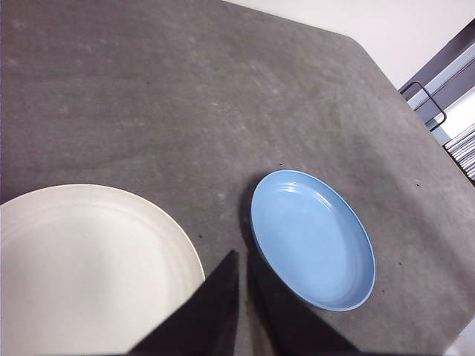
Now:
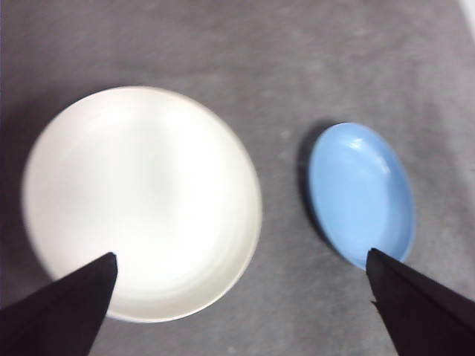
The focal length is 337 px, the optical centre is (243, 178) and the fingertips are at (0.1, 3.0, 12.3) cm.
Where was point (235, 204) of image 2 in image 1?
[179, 278]
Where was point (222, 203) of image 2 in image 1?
[165, 281]
